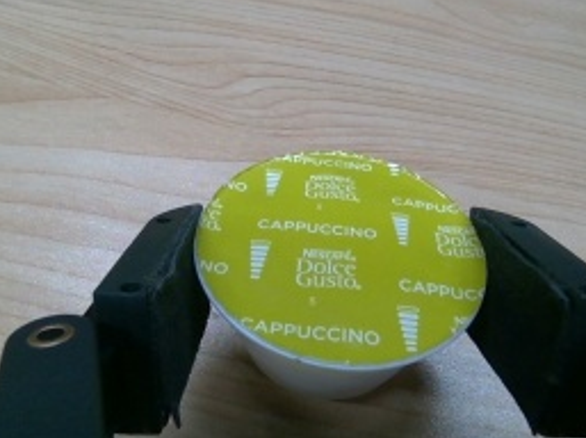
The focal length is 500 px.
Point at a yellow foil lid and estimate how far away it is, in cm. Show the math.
Position in the image: (343, 256)
Endpoints: (197, 260), (484, 260)
Span in the image = 484 - 197 = 287 px
Physical span: about 4.6 cm
Distance = focal length * physical span / span in the image = 500 * 4.6 / 287 = 8.0 cm
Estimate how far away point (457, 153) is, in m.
0.156
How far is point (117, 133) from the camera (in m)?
0.151
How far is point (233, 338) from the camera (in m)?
0.115
